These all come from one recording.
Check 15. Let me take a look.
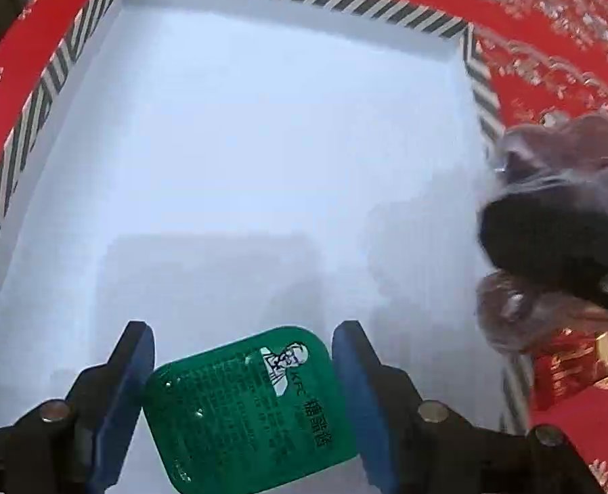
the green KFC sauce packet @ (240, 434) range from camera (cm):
10.1
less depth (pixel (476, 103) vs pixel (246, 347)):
pixel (246, 347)
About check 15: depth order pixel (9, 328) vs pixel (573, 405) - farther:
pixel (573, 405)
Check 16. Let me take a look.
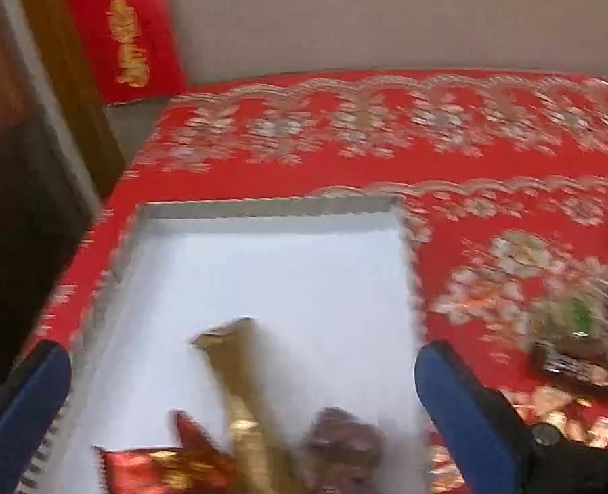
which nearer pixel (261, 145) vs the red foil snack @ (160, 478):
red foil snack @ (160, 478)
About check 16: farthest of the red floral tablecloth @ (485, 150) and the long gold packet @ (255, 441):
red floral tablecloth
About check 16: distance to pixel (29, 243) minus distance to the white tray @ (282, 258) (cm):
20.8
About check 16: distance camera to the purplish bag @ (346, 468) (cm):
18.3
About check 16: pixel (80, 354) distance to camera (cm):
24.7
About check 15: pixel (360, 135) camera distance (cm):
21.0
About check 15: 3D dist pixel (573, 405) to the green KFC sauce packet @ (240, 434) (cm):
19.4
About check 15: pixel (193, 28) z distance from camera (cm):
21.7
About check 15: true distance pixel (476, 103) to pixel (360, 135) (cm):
7.5
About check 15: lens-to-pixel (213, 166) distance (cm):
18.5
